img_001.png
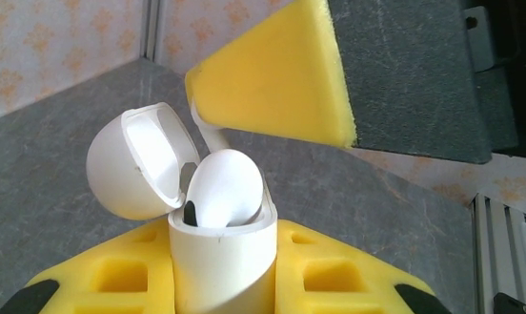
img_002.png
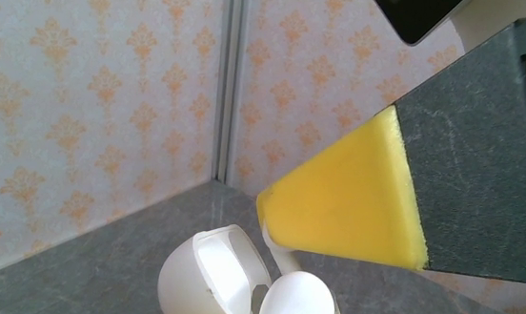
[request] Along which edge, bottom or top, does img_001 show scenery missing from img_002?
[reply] bottom
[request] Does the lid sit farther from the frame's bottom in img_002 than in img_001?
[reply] no
